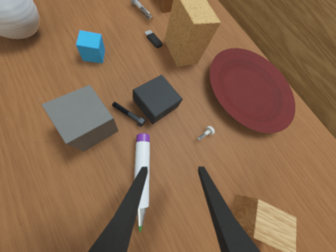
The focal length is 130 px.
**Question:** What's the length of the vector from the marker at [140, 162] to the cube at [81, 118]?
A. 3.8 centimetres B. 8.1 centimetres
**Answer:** B

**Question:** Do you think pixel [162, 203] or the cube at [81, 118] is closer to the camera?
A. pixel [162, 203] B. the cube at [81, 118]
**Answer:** B

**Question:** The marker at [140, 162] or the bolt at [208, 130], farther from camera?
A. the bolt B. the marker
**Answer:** A

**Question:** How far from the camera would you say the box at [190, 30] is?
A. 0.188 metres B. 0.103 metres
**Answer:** A

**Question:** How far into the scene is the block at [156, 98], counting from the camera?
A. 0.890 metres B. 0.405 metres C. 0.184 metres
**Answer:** C

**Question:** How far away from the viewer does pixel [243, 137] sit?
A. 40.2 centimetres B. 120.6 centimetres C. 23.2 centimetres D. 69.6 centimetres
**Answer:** C

